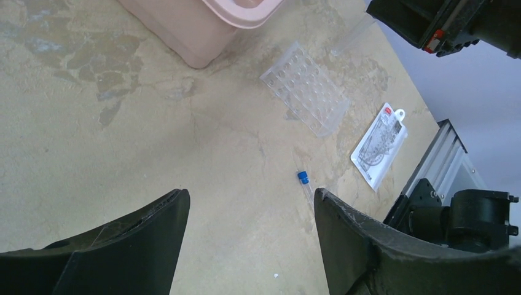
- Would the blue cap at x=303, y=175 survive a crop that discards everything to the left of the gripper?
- yes
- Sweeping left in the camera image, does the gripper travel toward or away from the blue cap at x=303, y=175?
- away from
